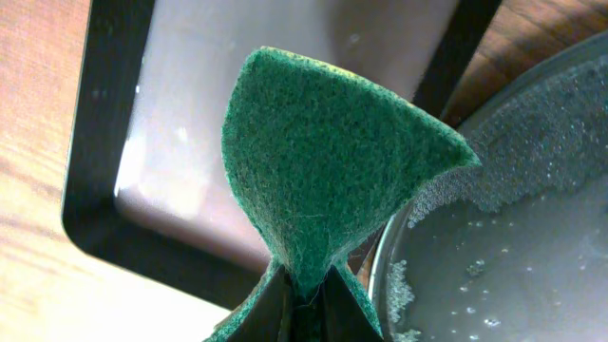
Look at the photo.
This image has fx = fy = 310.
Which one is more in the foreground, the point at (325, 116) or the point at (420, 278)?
the point at (325, 116)
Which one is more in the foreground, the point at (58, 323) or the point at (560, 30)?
the point at (560, 30)
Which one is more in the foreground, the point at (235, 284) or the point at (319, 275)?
the point at (319, 275)
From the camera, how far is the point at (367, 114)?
approx. 8.0 centimeters
